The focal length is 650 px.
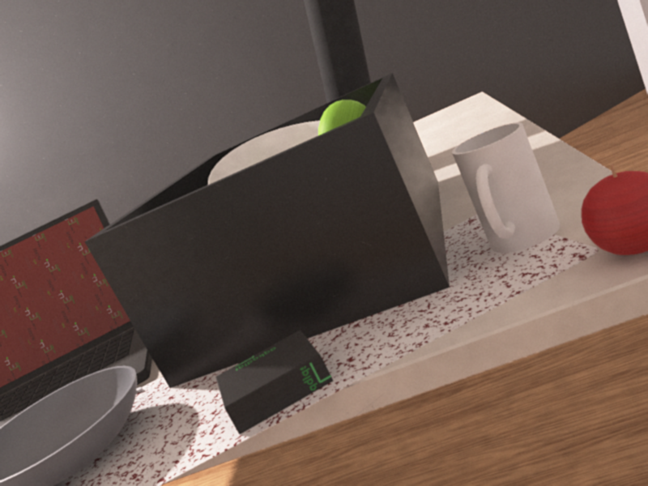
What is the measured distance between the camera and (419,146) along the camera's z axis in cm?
88.5

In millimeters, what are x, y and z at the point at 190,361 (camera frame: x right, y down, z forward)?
(-132, 118, 648)

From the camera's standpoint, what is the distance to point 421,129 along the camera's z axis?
146.4 centimetres

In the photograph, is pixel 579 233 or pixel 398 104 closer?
pixel 579 233

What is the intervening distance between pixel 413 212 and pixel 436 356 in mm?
137

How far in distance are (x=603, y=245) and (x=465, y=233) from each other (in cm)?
22.3

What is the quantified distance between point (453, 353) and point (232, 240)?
0.750 feet

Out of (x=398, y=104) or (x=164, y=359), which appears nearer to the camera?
(x=164, y=359)

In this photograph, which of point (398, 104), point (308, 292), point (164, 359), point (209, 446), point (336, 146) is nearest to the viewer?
point (209, 446)

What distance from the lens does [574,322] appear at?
470 mm

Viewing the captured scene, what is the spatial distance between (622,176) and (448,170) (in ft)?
1.71

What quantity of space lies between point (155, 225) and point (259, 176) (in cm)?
11.2

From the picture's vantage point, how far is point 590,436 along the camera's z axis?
4.779 ft

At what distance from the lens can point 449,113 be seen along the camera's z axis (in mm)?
1492

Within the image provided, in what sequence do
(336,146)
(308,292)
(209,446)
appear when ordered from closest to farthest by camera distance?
(209,446) < (336,146) < (308,292)

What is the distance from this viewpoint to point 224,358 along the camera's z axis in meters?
0.64

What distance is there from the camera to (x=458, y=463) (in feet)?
5.15

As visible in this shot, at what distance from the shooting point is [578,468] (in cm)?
138.6

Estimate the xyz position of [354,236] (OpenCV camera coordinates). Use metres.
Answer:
(0.027, -0.006, 0.582)

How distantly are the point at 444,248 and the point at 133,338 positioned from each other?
17.13 inches

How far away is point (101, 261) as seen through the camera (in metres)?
0.62

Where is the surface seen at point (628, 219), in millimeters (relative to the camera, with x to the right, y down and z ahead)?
(215, -16, 461)
